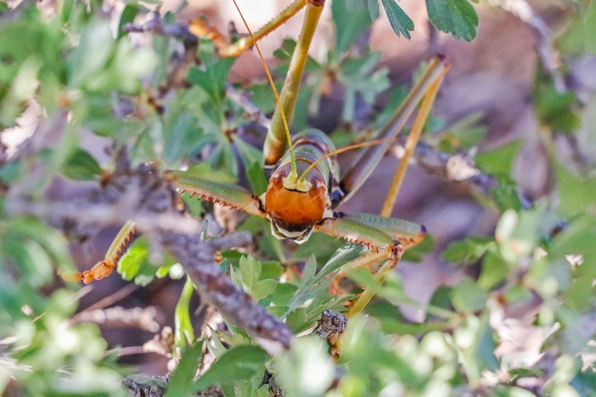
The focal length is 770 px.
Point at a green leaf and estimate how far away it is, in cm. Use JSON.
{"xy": [233, 366], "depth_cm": 10.3}
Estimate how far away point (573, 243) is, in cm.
10.0
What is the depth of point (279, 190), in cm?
13.8
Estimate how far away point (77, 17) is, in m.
0.14
